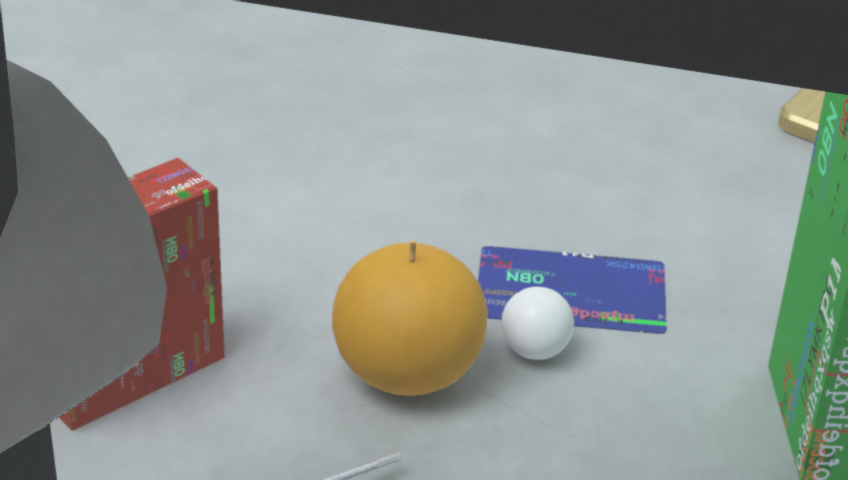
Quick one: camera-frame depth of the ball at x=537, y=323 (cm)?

69.7cm

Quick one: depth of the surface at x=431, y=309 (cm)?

65.9cm

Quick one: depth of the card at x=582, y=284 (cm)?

76.0cm

